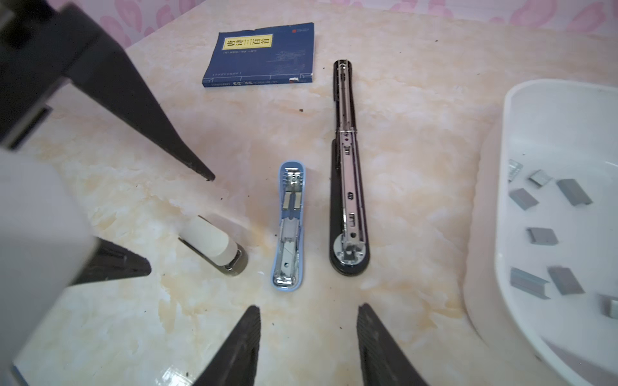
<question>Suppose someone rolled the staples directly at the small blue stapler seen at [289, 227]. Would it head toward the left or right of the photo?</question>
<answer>left</answer>
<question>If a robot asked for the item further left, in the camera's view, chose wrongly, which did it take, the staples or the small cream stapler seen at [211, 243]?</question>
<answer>the staples</answer>
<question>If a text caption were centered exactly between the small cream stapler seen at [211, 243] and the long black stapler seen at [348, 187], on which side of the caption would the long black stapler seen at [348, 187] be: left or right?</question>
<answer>right</answer>
